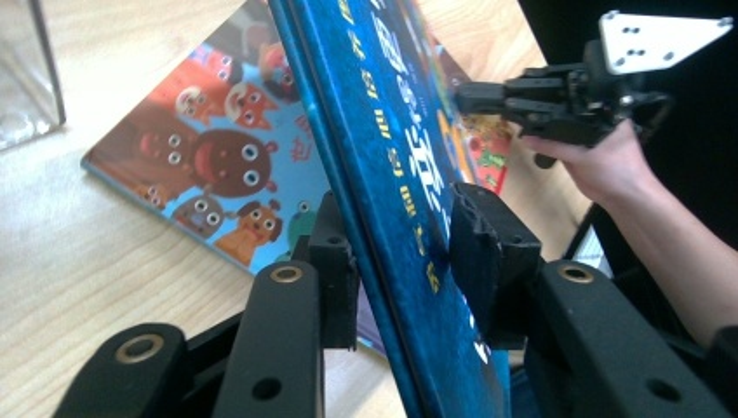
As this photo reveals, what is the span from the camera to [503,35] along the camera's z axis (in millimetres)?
452

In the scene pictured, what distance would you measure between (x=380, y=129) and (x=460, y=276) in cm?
4.4

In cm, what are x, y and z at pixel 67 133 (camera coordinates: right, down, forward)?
(-15.9, -4.0, 19.7)

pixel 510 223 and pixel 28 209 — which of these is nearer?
pixel 510 223

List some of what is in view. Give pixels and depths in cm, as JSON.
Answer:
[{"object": "bear-cover book", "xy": [218, 166], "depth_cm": 21.8}]

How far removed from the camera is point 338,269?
0.08 metres

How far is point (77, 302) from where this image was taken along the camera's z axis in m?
0.19

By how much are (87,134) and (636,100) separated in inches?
13.90

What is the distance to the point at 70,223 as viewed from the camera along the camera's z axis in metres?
0.19

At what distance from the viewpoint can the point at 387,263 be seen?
78 mm

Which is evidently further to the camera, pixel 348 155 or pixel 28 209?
pixel 28 209

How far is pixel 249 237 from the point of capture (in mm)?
221

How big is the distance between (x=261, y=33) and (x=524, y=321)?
0.24m

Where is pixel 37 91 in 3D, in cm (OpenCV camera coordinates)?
(-14.0, -5.0, 15.8)

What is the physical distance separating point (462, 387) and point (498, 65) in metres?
0.42

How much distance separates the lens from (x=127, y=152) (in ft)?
0.64

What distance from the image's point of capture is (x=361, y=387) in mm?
270

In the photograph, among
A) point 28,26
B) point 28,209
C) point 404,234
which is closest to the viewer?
point 404,234
